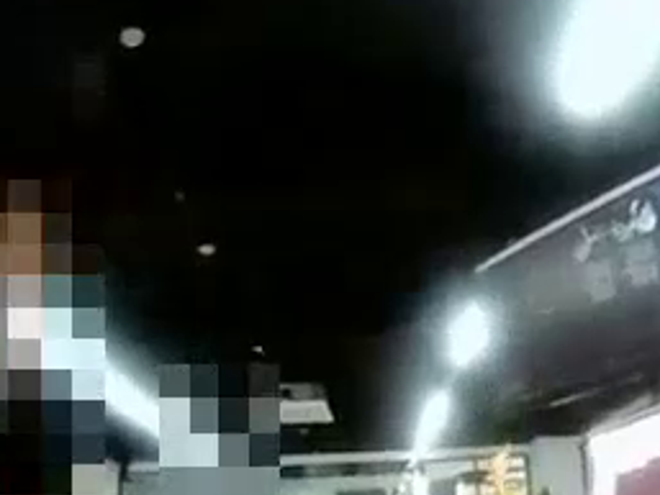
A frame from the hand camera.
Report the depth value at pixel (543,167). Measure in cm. 257.5 cm
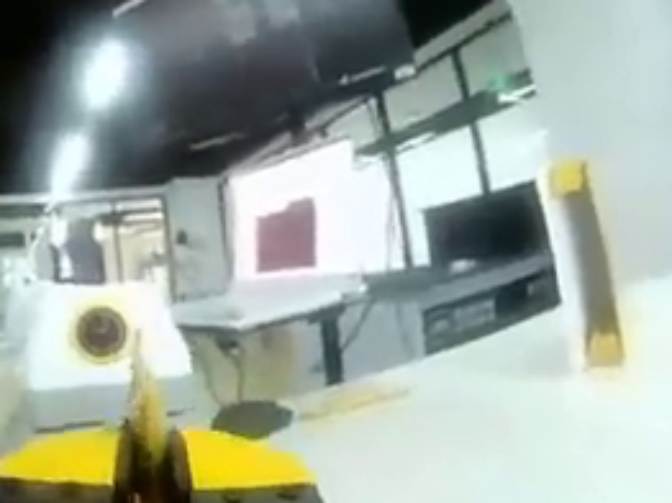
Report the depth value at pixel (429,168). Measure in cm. 459.7 cm
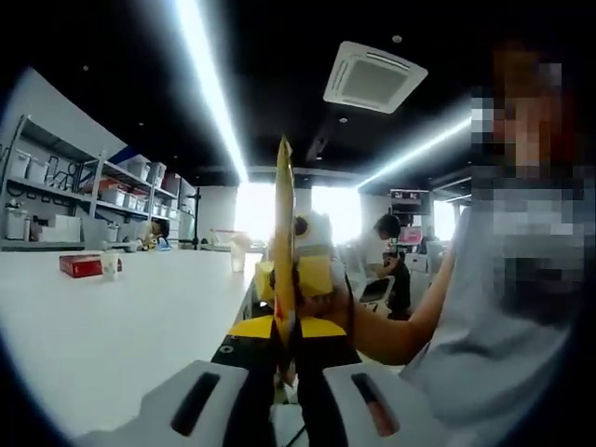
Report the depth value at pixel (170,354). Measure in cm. 18.3 cm
